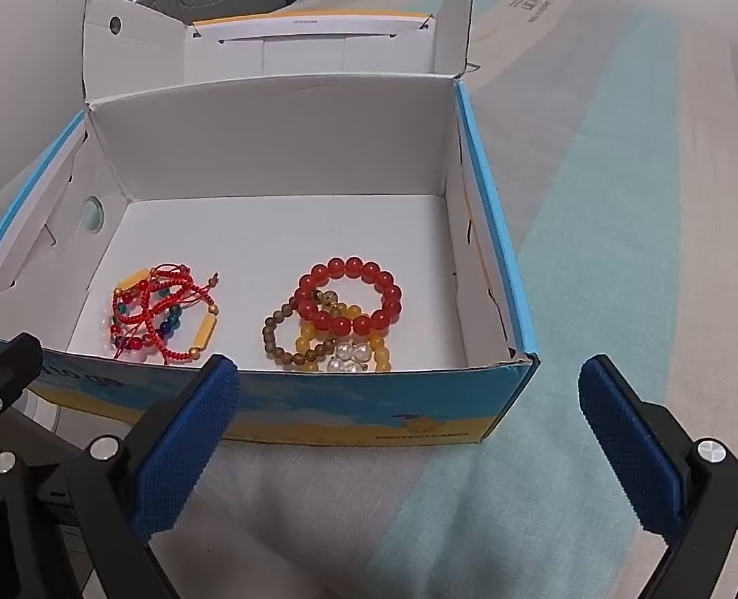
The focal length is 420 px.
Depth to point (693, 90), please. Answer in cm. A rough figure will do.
53 centimetres

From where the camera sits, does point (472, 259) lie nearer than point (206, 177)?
yes

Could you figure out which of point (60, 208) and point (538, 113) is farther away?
point (538, 113)

